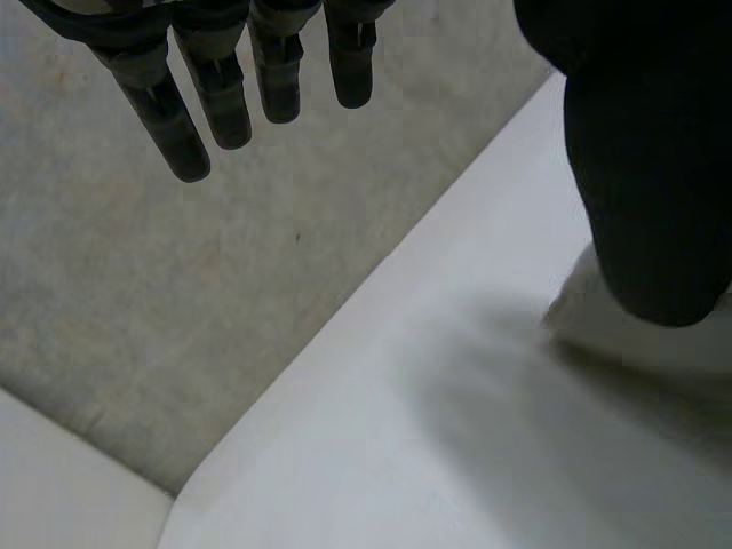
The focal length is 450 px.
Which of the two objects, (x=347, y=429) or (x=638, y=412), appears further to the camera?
(x=347, y=429)

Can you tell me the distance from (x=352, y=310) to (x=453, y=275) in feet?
0.610

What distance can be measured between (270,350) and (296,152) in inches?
9.79

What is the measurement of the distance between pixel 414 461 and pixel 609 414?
0.335 ft

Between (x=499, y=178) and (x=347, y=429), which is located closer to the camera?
(x=347, y=429)

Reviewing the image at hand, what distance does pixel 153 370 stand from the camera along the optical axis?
21.80 inches

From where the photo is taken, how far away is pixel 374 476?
247mm

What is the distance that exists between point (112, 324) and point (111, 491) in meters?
0.194

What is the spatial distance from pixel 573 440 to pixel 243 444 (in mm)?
407

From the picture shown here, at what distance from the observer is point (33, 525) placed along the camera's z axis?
443 millimetres

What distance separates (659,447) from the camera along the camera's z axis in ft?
0.465

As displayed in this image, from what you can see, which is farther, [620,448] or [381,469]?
[381,469]

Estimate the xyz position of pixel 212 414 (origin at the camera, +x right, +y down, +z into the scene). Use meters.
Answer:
(-0.200, 0.176, 0.576)

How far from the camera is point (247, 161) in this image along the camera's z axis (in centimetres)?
52.9

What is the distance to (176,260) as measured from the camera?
0.535 metres

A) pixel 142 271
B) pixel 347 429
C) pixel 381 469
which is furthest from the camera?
pixel 142 271

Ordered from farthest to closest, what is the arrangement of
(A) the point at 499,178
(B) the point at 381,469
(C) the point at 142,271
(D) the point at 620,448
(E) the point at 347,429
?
(C) the point at 142,271 > (A) the point at 499,178 > (E) the point at 347,429 > (B) the point at 381,469 > (D) the point at 620,448

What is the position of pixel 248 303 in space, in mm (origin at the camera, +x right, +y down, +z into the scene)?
(-147, 31, 559)

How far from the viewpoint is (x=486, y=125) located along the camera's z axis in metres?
0.570

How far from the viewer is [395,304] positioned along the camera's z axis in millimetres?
422

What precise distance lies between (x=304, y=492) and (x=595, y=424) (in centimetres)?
20.5

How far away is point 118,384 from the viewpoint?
0.550 meters

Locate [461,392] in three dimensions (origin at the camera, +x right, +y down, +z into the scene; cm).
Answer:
(5.1, 6.2, 24.2)
